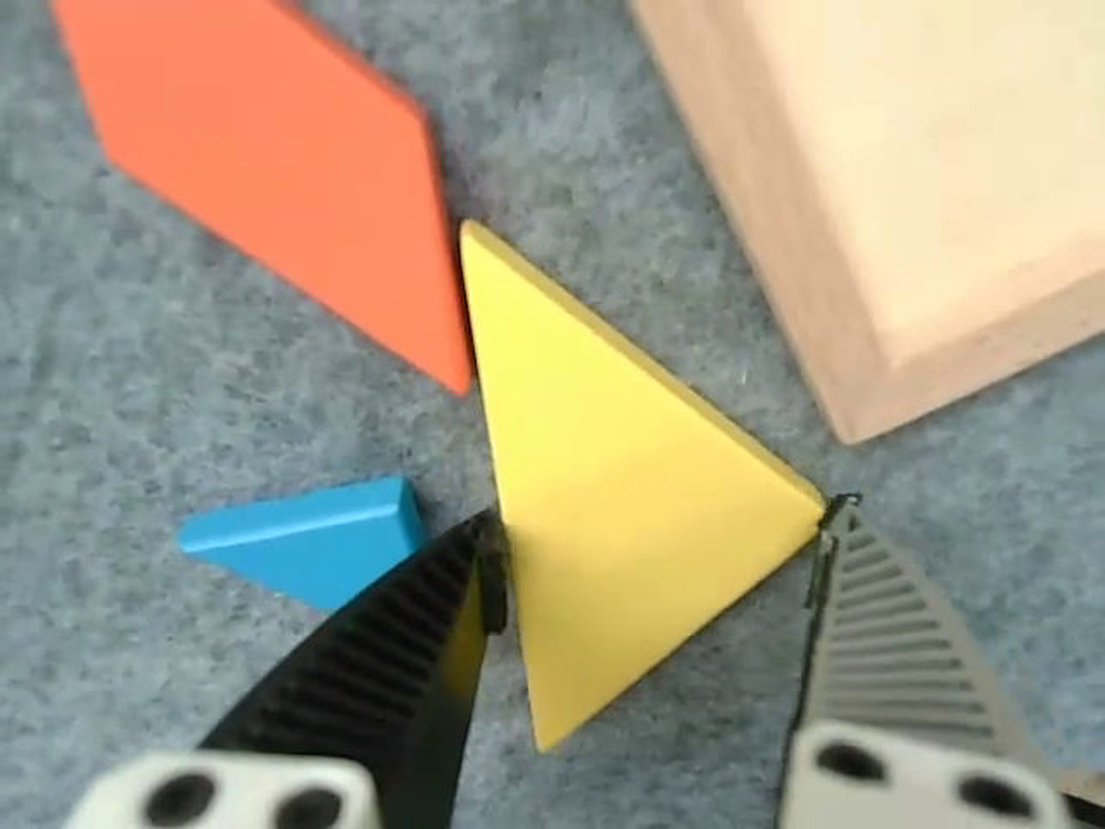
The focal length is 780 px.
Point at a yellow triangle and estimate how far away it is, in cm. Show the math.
Pixel: (650, 513)
Endpoints: (498, 487), (761, 446)
Size in pixels = √((761 − 498)² + (487 − 446)²) = 266 px
Real size ≈ 3.8 cm
Distance from the camera = focal length × real size ÷ size in pixels = 780 × 3.8 ÷ 266 = 11.1 cm
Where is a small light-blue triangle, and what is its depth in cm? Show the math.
Pixel: (316, 548)
Endpoints: (228, 568), (423, 531)
Size in pixels = √((423 − 228)² + (568 − 531)²) = 198 px
Real size ≈ 2.9 cm
Distance from the camera = focal length × real size ÷ size in pixels = 780 × 2.9 ÷ 198 = 11.4 cm
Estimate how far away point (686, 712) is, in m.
0.147
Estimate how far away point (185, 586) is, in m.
0.128
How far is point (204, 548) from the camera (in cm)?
11.3
